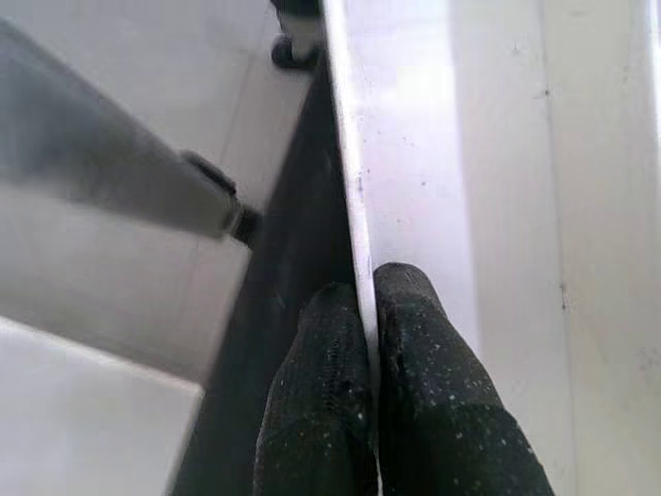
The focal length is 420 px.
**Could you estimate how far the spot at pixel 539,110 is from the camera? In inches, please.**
I'd estimate 5.3 inches.

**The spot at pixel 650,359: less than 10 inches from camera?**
yes

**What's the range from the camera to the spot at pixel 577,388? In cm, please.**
Estimated at 13.4 centimeters.

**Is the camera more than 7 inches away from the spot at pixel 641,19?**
no

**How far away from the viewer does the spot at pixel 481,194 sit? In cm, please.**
Depth: 13.2 centimeters.

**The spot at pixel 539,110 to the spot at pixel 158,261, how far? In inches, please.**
Roughly 32.7 inches.

